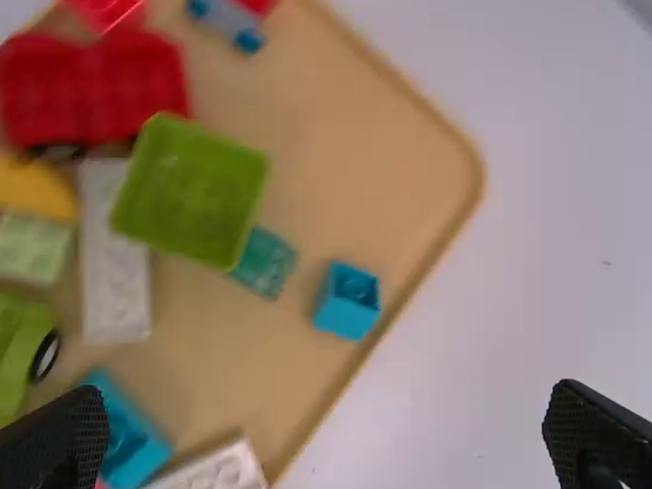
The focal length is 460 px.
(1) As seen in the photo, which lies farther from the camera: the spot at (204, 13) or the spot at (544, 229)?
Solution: the spot at (544, 229)
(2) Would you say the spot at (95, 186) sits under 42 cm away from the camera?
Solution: yes
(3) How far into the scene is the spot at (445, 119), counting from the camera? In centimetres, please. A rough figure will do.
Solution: about 32 cm
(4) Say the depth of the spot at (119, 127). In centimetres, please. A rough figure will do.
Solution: about 25 cm
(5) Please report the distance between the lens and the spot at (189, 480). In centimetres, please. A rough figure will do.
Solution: about 25 cm
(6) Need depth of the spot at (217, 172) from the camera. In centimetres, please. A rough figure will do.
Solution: about 25 cm
